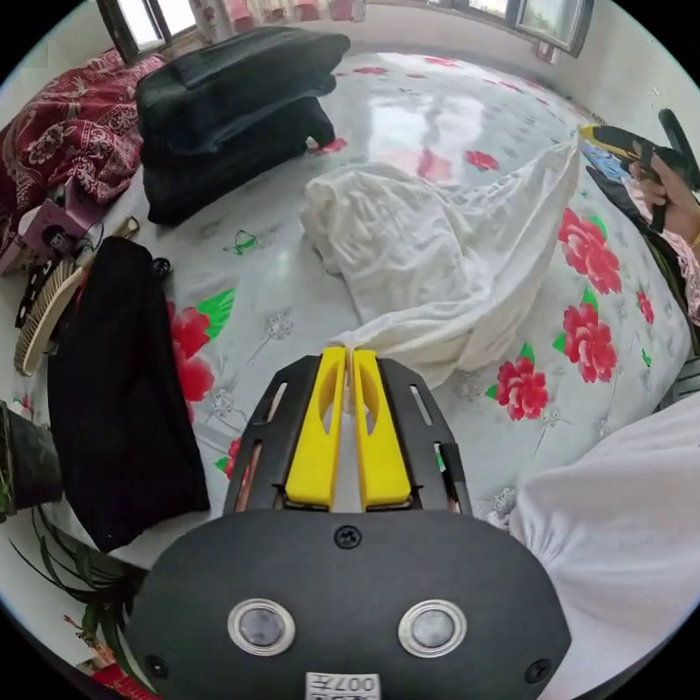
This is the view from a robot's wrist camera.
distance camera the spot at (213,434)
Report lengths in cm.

26.2

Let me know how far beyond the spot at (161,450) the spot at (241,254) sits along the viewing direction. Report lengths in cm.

12.1

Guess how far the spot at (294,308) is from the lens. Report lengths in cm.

29.7

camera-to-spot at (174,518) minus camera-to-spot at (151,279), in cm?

-4.8

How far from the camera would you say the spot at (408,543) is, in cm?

4.4

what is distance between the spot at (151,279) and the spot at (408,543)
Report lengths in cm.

41.0

